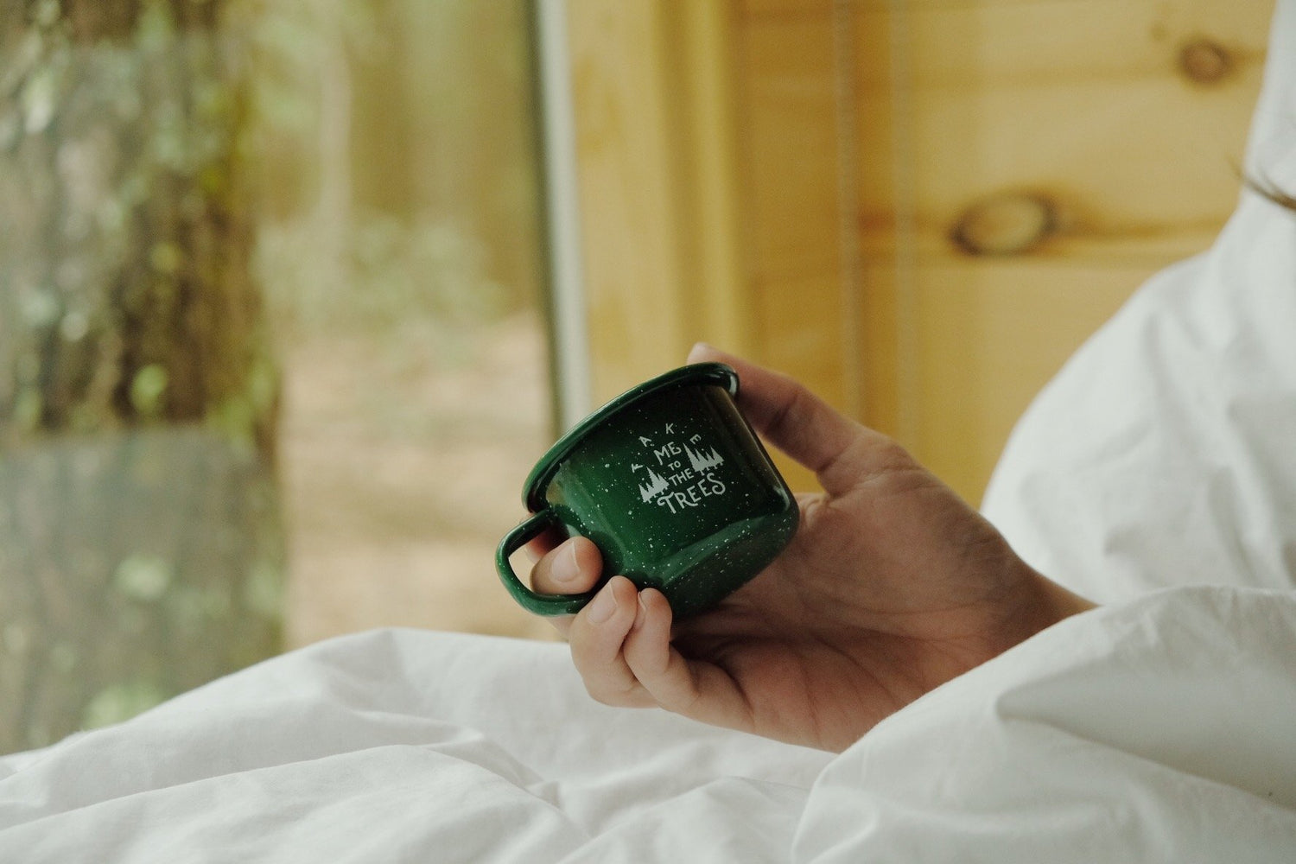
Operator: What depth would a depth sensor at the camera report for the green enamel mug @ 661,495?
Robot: 549 millimetres
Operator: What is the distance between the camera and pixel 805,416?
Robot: 623 millimetres
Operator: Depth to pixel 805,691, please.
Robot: 604 millimetres
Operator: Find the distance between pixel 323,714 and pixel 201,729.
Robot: 37 millimetres
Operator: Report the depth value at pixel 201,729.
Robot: 543 millimetres
